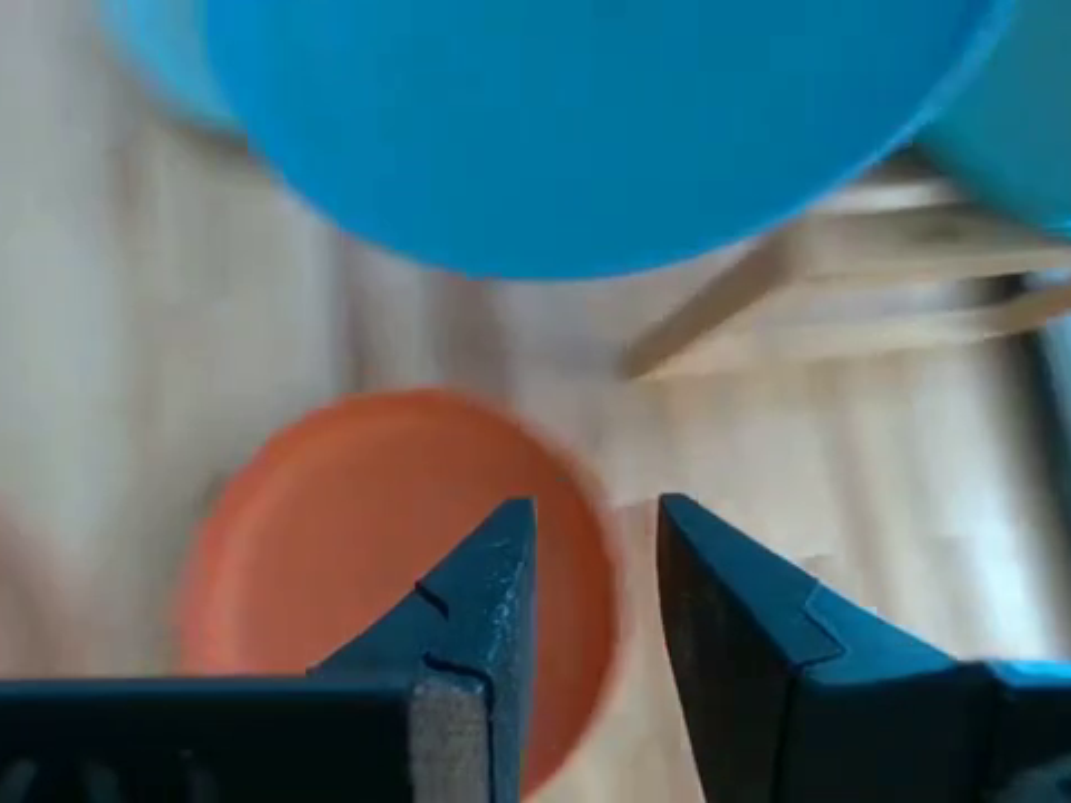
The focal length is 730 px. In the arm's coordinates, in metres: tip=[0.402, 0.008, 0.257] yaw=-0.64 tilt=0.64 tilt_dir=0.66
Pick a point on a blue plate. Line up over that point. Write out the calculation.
Blue plate: at (532, 137)
Where the gripper would land: (454, 570)
Gap right in the image ~ -0.002 m
Gap up in the image ~ 0.095 m
Image right, in the arm's axes = (cos(yaw), sin(yaw)) = (cos(-0.64), sin(-0.64)) = (0.802, -0.597)
Image up, in the arm's axes = (-sin(yaw), cos(yaw)) = (0.597, 0.802)
Move = gap right * image right + gap up * image up = -0.002 * (0.802, -0.597) + 0.095 * (0.597, 0.802) = (0.055, 0.077) m
Target = tip + move = (0.402, 0.008) + (0.055, 0.077) = (0.457, 0.085) m
Distance to move = sqrt(0.055**2 + 0.077**2) = 0.095 m
Lined up already (within 0.02 m)? 0.095 >= 0.02, so no
